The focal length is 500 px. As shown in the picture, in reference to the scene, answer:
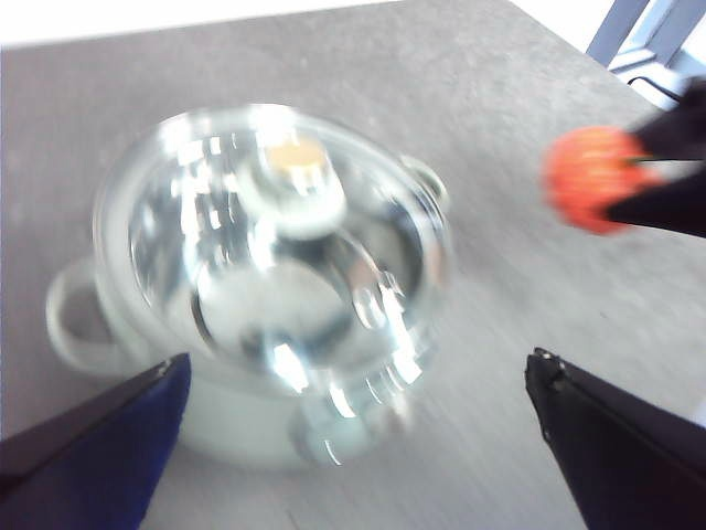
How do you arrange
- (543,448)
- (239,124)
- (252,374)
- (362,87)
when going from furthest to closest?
(362,87), (543,448), (239,124), (252,374)

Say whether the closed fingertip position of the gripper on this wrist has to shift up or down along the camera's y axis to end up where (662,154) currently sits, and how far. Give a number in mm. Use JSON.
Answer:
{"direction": "up", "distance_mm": 95}

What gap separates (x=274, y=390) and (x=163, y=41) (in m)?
0.602

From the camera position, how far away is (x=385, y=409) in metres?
0.330

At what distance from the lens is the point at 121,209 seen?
12.92 inches

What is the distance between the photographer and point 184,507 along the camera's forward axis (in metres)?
0.355

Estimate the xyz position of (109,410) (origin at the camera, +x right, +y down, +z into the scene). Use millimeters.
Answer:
(-48, 28, 96)

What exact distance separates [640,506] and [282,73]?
0.714 m

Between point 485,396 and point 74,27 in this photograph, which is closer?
point 485,396

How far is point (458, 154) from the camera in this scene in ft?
2.234

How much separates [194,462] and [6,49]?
57.2 centimetres

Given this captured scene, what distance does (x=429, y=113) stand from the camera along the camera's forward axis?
72.9cm

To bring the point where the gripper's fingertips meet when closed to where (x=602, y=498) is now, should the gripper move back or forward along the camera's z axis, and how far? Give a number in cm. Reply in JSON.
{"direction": "back", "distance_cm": 3.2}

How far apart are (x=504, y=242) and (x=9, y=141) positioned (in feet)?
1.812

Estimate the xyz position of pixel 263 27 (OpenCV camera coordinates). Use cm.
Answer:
(-15.1, -36.9, 77.8)

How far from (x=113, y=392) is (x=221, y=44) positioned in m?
0.719

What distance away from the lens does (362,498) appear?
38.4 cm

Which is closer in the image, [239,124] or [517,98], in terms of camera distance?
[239,124]

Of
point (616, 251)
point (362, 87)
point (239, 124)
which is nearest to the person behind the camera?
point (239, 124)

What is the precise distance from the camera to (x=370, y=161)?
1.388 feet

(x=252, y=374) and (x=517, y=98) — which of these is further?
(x=517, y=98)

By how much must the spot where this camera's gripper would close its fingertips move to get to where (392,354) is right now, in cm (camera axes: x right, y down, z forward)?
(1.9, 2.9, 17.9)

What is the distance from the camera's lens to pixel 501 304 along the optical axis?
53.2cm

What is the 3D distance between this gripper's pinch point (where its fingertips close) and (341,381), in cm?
16.4

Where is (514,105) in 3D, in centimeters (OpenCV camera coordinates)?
(24.3, -25.3, 79.5)

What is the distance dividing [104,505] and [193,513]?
0.981ft

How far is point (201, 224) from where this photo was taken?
1.301ft
